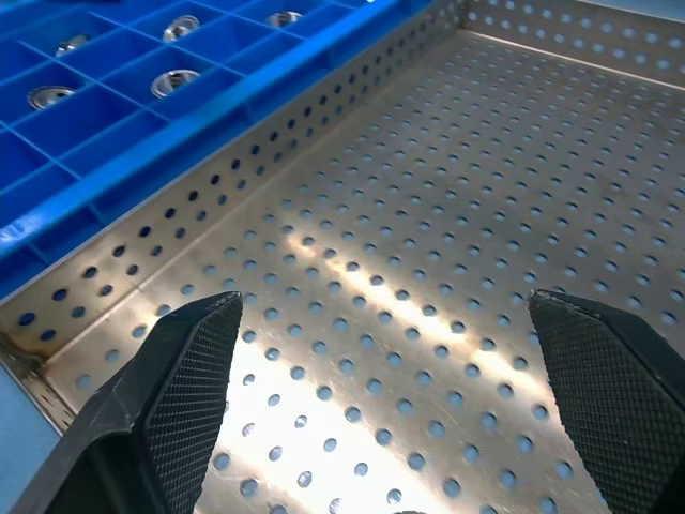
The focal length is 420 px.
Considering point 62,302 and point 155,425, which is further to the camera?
point 62,302

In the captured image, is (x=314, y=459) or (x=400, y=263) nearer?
(x=314, y=459)

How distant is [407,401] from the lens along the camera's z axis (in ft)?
0.624

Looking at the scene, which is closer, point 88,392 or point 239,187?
point 88,392

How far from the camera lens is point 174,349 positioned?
6.9 centimetres

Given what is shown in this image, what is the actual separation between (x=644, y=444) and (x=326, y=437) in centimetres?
13.8

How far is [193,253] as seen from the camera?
9.75 inches

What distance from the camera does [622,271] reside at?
0.230 metres

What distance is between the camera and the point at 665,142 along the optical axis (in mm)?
293

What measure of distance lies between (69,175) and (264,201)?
0.109 m

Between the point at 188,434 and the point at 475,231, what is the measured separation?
0.706 feet

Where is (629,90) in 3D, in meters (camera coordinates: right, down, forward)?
(0.235, -0.133, 0.334)

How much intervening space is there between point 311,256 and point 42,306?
0.133 m

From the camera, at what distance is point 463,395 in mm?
190

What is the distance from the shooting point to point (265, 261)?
0.242 m

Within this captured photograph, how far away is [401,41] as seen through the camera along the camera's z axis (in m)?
0.333

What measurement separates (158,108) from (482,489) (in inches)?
10.63

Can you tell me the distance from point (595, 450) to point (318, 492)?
12.3cm

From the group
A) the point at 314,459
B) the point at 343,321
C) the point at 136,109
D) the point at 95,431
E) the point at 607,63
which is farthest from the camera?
the point at 607,63

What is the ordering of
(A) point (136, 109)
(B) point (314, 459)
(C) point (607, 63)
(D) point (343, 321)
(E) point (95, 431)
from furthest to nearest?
(C) point (607, 63), (A) point (136, 109), (D) point (343, 321), (B) point (314, 459), (E) point (95, 431)

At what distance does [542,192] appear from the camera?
26.9cm

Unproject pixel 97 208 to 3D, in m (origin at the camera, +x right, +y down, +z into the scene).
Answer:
(-0.111, -0.023, 0.196)

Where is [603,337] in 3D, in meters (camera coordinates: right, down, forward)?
(0.047, 0.014, 0.075)
